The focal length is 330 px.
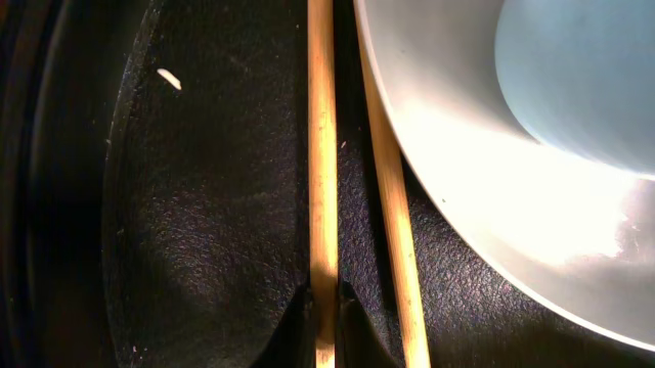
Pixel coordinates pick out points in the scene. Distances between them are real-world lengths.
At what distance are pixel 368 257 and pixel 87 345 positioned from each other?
0.090 metres

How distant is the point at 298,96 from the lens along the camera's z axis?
9.2cm

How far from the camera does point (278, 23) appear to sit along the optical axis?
91mm

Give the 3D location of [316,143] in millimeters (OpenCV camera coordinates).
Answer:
(-3, -11, 88)

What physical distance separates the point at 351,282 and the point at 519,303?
5.1 centimetres

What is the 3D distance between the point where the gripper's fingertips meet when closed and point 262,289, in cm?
2.0

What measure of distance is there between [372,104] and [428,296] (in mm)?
59

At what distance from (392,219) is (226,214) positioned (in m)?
0.048

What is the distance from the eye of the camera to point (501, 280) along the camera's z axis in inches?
3.86

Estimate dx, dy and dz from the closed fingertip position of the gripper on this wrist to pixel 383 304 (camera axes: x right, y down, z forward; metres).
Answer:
(0.018, 0.002, 0.005)

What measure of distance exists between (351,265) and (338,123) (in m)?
0.042

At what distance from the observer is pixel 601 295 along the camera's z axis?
0.087m

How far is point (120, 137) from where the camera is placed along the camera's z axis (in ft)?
0.317

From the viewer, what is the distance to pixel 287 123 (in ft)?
0.306

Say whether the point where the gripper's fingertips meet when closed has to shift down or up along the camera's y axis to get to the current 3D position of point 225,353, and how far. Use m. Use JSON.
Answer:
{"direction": "down", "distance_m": 0.019}

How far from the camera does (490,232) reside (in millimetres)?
88

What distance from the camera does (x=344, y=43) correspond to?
0.293 feet

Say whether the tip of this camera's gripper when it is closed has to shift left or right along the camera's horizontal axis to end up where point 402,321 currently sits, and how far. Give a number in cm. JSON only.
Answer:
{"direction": "right", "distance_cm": 2.3}

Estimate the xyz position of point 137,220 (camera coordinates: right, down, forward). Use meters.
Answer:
(-0.057, 0.011, 0.099)

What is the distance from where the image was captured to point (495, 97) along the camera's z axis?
8.7cm

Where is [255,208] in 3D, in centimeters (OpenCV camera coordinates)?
(-2.1, 0.7, 9.7)

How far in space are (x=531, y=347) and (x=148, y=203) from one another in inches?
4.85
